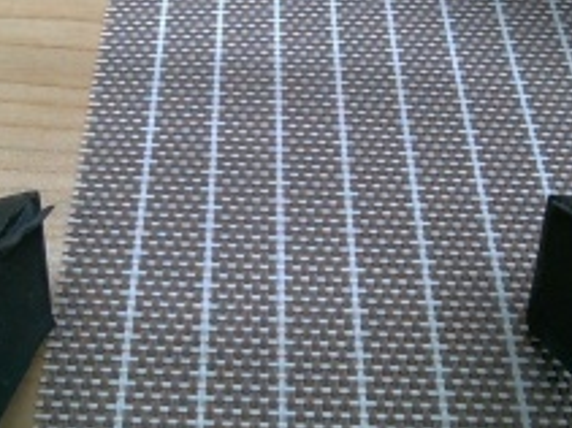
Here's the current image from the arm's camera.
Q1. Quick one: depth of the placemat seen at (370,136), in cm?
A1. It's about 11.9cm away.

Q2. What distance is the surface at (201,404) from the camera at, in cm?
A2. Around 9.3cm.

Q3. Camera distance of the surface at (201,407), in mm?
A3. 93mm, roughly.

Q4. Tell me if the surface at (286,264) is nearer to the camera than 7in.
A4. Yes

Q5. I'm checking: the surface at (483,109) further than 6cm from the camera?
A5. Yes

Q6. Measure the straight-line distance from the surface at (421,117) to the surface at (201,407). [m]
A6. Somewhere around 0.071m.

